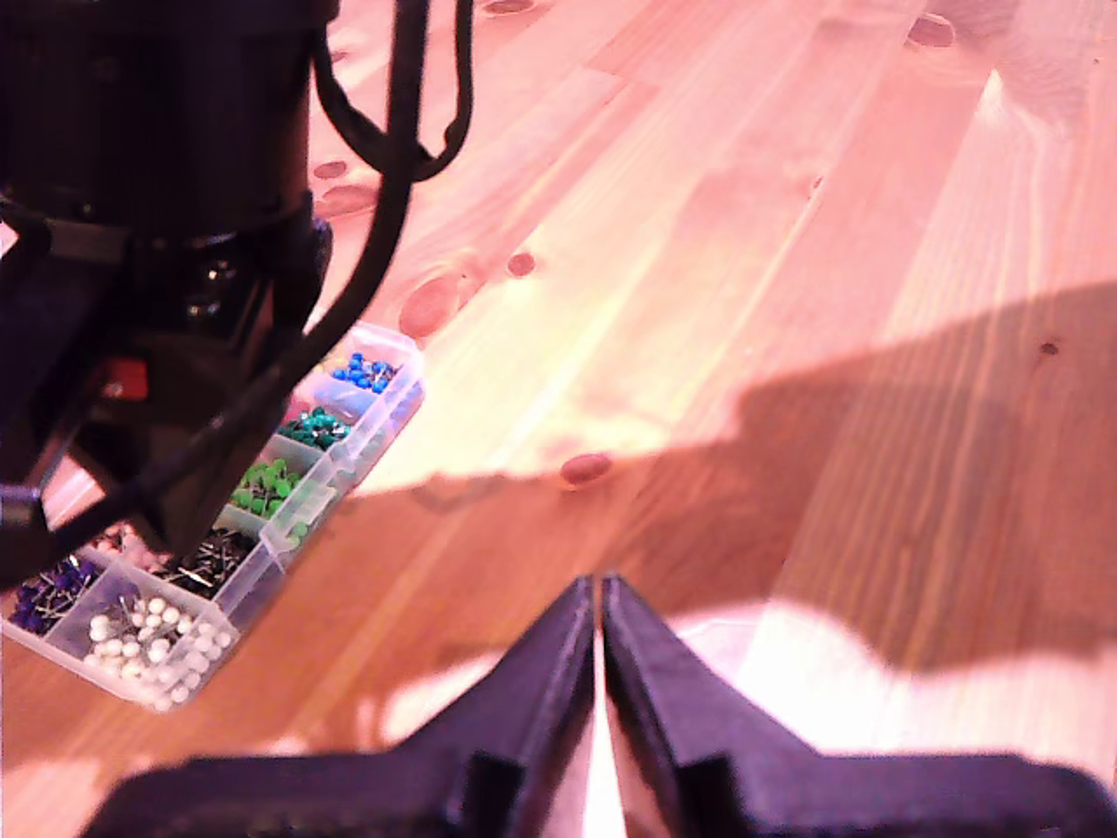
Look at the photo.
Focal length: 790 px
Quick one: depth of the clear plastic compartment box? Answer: 0.198 m
